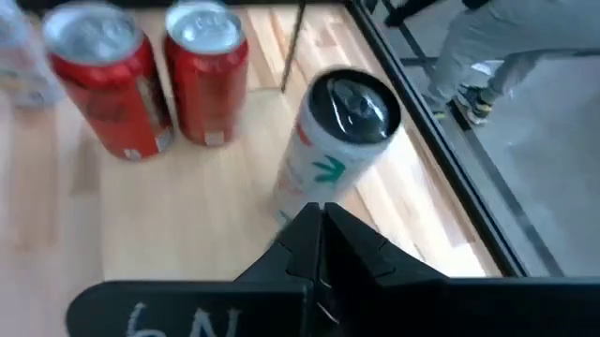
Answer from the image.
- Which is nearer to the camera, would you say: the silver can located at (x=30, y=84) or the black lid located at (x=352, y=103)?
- That's the black lid.
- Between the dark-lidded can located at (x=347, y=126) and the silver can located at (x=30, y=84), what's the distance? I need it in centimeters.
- Estimated: 34 cm.
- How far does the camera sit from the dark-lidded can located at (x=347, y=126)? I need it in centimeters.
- Approximately 16 cm.
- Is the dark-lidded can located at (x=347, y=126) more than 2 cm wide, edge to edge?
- Yes.
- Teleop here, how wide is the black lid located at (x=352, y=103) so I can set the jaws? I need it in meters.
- Approximately 0.05 m.
